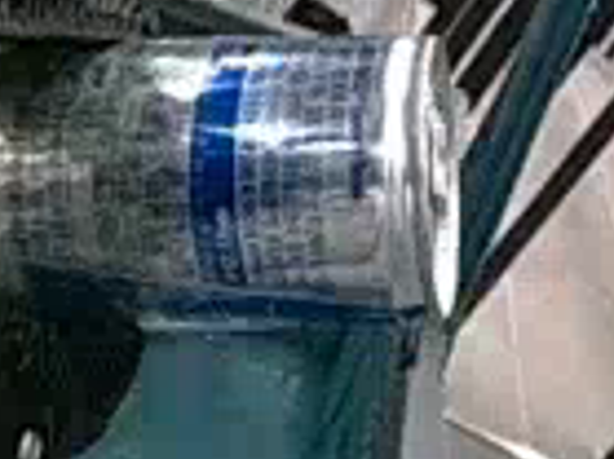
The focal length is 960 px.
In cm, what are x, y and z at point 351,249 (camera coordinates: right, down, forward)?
(0.7, 0.3, 15.2)

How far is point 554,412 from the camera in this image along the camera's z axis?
3.720ft

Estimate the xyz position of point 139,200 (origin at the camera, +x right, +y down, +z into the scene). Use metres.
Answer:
(-0.025, -0.005, 0.154)

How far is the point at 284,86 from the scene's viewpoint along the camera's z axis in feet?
0.529

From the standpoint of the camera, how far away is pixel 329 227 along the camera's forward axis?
0.153 meters

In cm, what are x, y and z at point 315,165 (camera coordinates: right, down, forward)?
(0.2, -1.0, 15.4)

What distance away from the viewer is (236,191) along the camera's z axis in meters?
0.153

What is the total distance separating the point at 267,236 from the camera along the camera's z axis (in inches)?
6.01

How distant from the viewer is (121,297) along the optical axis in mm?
161

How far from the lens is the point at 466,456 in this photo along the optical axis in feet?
3.384

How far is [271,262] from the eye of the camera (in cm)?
15.4

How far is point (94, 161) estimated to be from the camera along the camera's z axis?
0.155 meters
